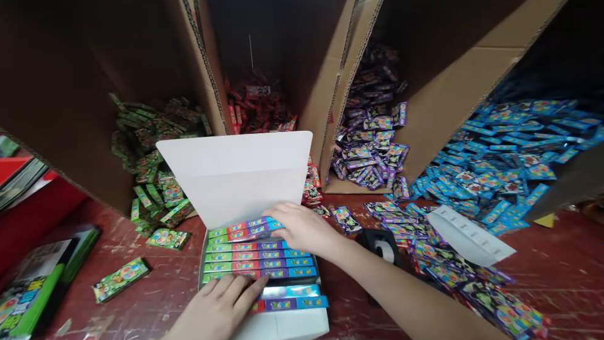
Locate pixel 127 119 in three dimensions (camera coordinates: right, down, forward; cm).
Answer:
(-47.1, -17.6, 44.7)

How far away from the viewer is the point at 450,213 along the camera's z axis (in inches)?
21.79

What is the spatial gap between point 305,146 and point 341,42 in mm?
258

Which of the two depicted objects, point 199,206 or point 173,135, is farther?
point 173,135

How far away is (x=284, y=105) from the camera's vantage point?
726 mm

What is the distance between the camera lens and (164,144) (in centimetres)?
20.1

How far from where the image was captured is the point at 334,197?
2.040ft

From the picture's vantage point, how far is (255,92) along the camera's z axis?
61.5 cm

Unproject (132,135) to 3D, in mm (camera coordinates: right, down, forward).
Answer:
(-517, -138, 515)

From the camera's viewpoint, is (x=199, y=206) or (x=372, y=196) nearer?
(x=199, y=206)

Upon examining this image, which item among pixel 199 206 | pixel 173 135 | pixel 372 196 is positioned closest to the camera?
pixel 199 206

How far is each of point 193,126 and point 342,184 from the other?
0.51 m

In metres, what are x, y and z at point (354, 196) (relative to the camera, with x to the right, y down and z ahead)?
(0.149, 0.099, 0.633)

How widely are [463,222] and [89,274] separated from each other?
2.767ft

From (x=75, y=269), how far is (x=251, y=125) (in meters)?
0.67

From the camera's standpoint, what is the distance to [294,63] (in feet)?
1.98

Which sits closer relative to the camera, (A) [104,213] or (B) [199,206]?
(B) [199,206]

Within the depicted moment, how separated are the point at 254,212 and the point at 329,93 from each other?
349mm

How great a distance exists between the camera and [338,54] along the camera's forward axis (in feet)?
1.08

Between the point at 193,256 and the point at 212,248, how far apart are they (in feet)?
0.39

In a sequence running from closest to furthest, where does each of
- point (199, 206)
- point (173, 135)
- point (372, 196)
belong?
1. point (199, 206)
2. point (173, 135)
3. point (372, 196)

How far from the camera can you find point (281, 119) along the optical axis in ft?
2.32

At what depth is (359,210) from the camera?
60.3cm
